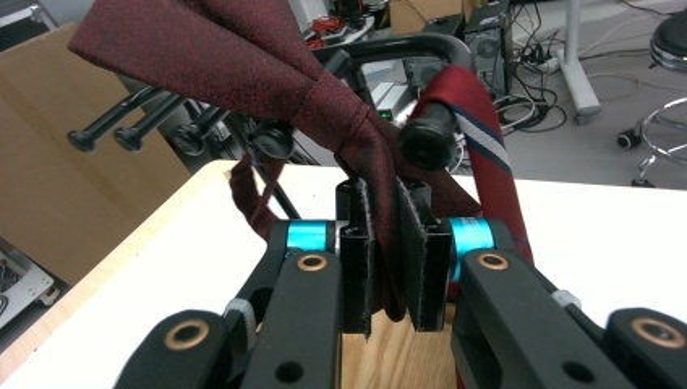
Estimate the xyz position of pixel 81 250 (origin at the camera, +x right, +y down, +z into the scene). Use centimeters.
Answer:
(-113.4, 24.5, 151.4)

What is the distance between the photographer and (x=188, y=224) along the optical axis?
43.7 cm

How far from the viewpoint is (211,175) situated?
55.4 centimetres

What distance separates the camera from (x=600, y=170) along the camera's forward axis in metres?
1.093

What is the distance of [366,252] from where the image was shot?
0.078 meters

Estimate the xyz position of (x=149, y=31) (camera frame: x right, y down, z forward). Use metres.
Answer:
(-0.041, -0.034, 0.074)

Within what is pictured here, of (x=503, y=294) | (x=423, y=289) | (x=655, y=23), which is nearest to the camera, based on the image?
(x=503, y=294)

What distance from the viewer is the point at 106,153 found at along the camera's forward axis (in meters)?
1.527

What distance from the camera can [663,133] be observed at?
1066mm

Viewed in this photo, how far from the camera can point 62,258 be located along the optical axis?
1.464m

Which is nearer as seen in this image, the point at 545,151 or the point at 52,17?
the point at 545,151

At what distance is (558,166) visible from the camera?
1.168 metres

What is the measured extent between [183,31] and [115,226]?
1842 mm

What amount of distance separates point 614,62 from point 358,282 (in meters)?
1.909

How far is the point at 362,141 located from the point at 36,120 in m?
1.724

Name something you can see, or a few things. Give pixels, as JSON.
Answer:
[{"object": "dark red tie", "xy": [268, 76]}]

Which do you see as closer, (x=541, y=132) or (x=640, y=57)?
(x=541, y=132)

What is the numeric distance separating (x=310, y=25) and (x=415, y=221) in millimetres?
2811
